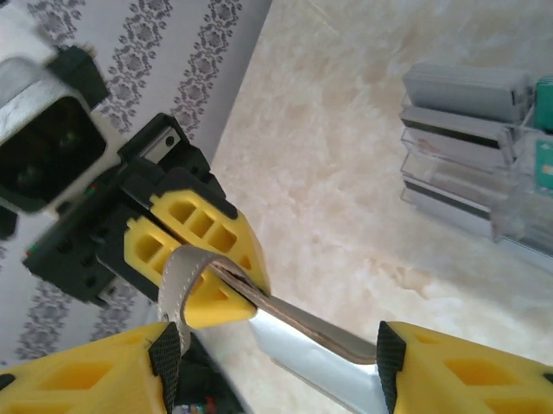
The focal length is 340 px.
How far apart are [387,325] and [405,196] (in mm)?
319

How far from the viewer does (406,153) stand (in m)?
0.394

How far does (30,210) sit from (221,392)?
19.05 inches

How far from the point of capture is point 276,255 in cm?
51.9

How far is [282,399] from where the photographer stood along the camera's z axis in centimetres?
44.8

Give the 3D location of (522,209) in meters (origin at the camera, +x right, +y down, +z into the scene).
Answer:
(0.215, -0.001, 0.294)

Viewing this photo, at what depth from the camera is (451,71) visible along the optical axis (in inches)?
9.67

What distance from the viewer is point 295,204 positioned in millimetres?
515

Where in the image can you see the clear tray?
(466, 165)

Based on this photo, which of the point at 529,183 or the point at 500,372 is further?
the point at 529,183

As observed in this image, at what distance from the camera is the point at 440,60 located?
0.387 m

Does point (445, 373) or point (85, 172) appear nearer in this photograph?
point (445, 373)

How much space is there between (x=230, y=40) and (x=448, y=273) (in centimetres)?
65.8

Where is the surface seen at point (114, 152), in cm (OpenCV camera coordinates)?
(-8.2, -3.0, 17.1)

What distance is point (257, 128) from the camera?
640 mm

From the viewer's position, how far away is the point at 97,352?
7.2 centimetres

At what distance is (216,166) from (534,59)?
1.820ft
